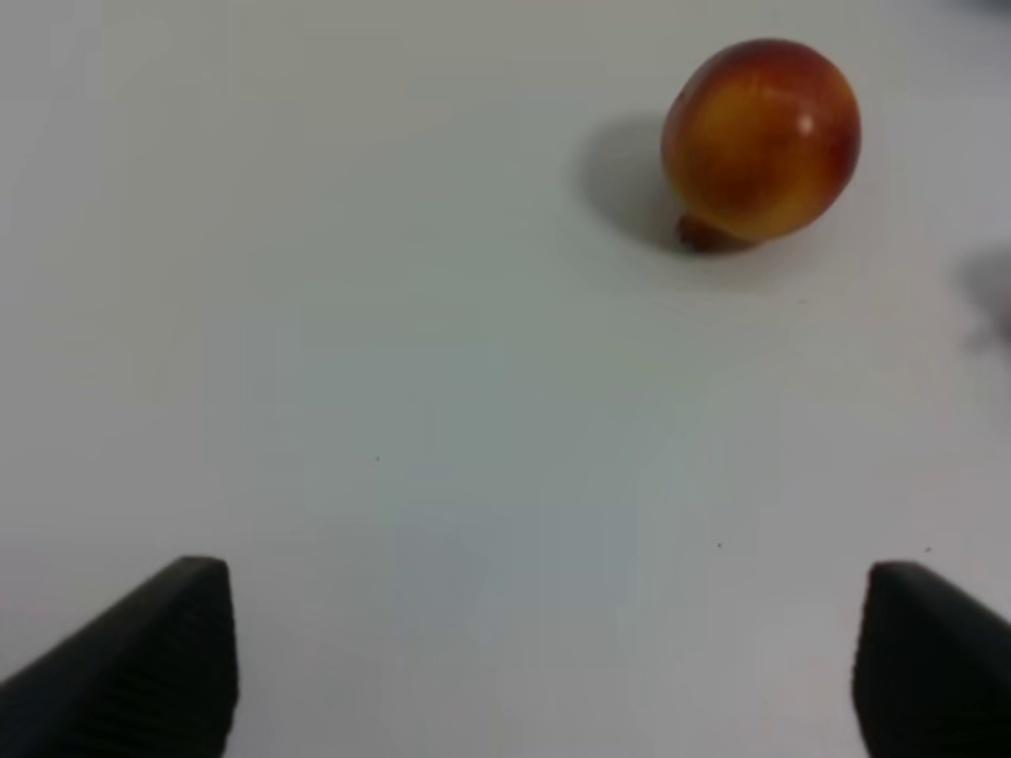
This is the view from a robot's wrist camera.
Q: Before I do anything, I need to know how wide the red-and-yellow fruit at column 762, row 142 is. Use inches.
A: I'd put it at 3.0 in.
